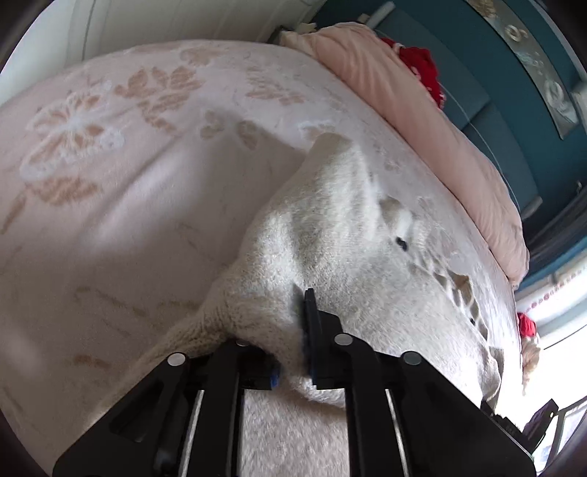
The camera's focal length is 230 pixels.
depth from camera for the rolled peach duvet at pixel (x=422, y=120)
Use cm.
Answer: approx. 53.4 cm
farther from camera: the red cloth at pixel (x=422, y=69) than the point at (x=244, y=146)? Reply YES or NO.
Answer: YES
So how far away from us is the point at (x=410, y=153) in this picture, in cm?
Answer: approx. 52.6 cm
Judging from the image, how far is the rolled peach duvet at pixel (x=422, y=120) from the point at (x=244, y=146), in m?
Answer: approx. 0.630 m
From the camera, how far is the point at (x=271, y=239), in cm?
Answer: approx. 12.0 cm
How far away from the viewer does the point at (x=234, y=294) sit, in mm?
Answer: approx. 93 mm
